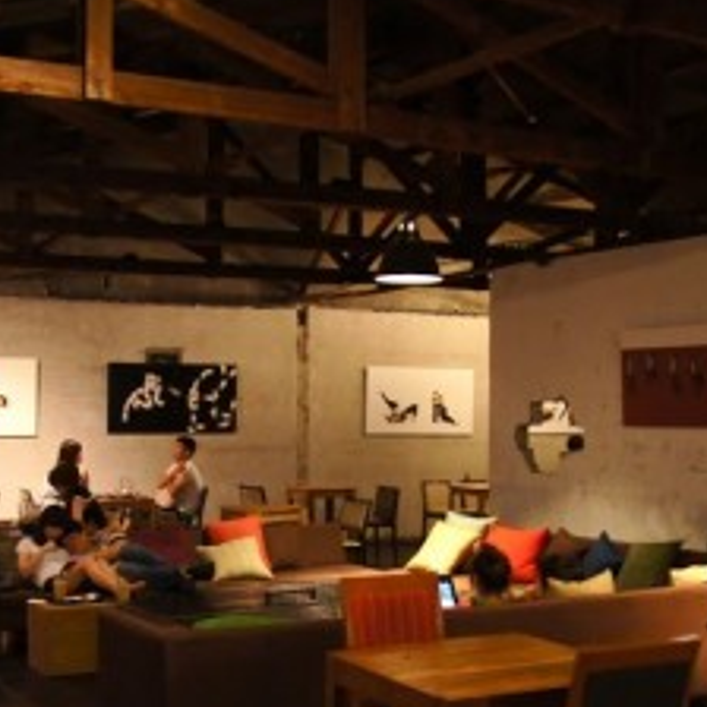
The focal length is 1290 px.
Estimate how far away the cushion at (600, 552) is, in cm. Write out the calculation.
Opposite edges: (602, 531), (602, 572)
True span: about 26.2 cm
Span in pixels = 572 - 531 = 41 px
Distance from the camera = focal length * true span / span in pixels = 1290 * 26.2 / 41 = 824.3 cm
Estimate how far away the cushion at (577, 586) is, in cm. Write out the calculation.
Opposite edges: (549, 590), (615, 581)
True span: about 35.4 cm
Span in pixels = sqrt((615 - 549)^2 + (590 - 581)^2) = 67 px
Distance from the camera = focal length * true span / span in pixels = 1290 * 35.4 / 67 = 681.6 cm
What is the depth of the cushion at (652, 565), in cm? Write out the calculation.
Opposite edges: (621, 562), (678, 562)
True span: about 32.8 cm
Span in pixels = 678 - 621 = 57 px
Distance from the camera = focal length * true span / span in pixels = 1290 * 32.8 / 57 = 742.3 cm
